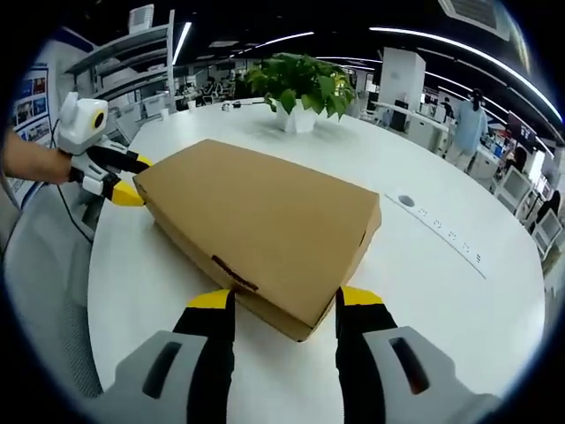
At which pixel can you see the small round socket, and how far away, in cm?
(x=406, y=201), 32.6 cm
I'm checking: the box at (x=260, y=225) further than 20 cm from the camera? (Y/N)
N
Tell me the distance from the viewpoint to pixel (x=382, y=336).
5.2 cm
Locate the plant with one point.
(x=300, y=88)
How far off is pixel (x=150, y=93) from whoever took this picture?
299.1 cm
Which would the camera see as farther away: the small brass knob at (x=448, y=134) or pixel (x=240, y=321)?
I can't find the small brass knob in this picture.
